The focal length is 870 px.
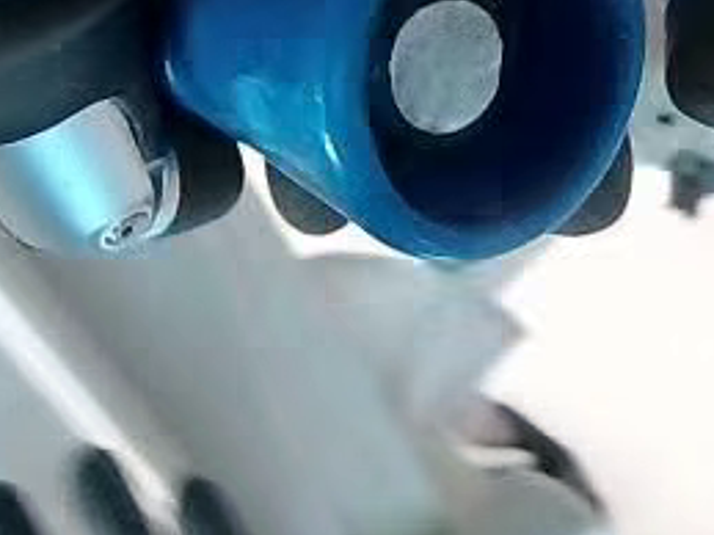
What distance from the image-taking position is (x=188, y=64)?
0.081 meters

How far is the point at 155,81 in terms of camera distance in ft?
0.274

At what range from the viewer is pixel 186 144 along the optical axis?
0.092m

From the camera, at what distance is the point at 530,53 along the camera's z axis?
0.081 metres

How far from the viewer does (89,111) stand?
7.9 centimetres

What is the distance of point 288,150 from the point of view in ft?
0.258

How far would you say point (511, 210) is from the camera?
0.083 metres

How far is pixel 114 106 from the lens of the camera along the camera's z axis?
0.081 meters

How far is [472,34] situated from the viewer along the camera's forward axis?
7.7 centimetres

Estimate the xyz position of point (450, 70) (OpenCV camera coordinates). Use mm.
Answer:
(9, -18, 79)
